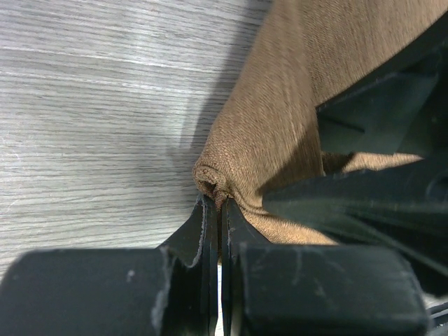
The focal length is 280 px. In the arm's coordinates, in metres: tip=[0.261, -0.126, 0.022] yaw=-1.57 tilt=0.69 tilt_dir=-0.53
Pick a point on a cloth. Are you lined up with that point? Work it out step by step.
Cloth: pixel (315, 47)
Spot straight below the gripper: (211, 196)
Offset right in the image ~ 0.061 m
Offset up in the image ~ 0.082 m
Image right, in the arm's axes = (cos(yaw), sin(yaw)) = (cos(-1.57), sin(-1.57)) = (0.001, -1.000)
Image up, in the arm's axes = (-sin(yaw), cos(yaw)) = (1.000, 0.001)
Move = offset right * image right + offset up * image up = 0.061 * (0.001, -1.000) + 0.082 * (1.000, 0.001) = (0.082, -0.061) m
New position = tip + move = (0.261, -0.126) + (0.082, -0.061) = (0.343, -0.187) m
Length of the move = sqrt(0.082**2 + (-0.061)**2) = 0.102 m
Lined up (within 0.02 m)? 0.102 >= 0.02, so no
